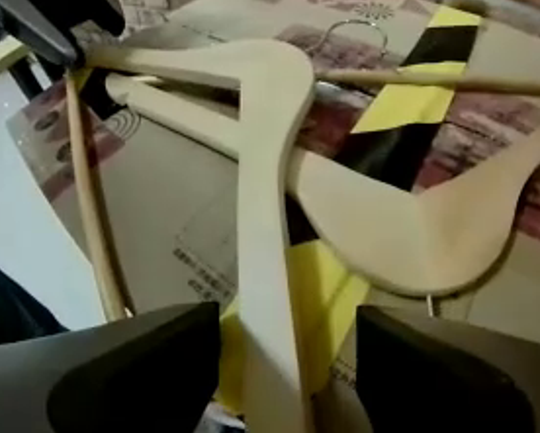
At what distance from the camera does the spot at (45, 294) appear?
112.0 cm or so.
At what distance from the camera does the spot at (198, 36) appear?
25.6 cm or so.
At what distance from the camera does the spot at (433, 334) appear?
6.8 cm or so.
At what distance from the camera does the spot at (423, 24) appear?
23.0 cm or so.
